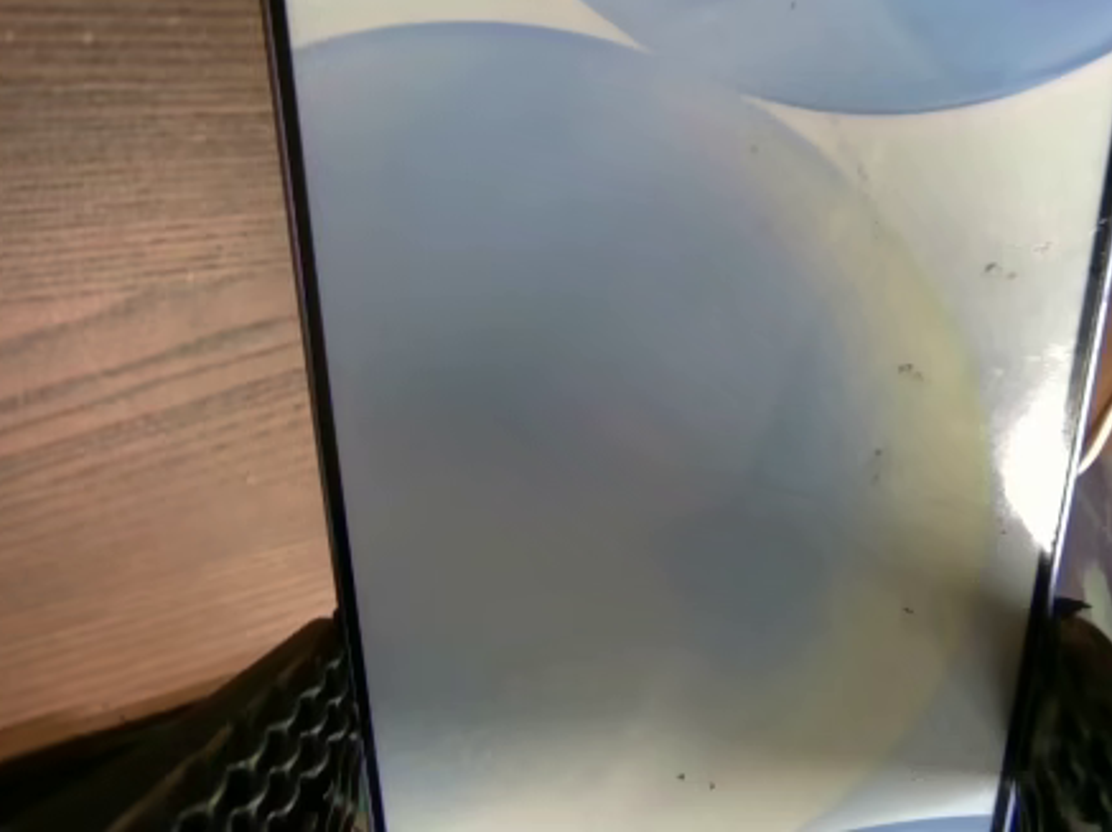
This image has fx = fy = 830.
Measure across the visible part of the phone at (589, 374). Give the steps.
True span: about 7.8 cm
Opposite edges: (311, 374), (1090, 374)
Apparent span = 1090 - 311 = 779 px
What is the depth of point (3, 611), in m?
0.27
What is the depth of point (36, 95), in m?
0.18
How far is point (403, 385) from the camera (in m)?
0.08
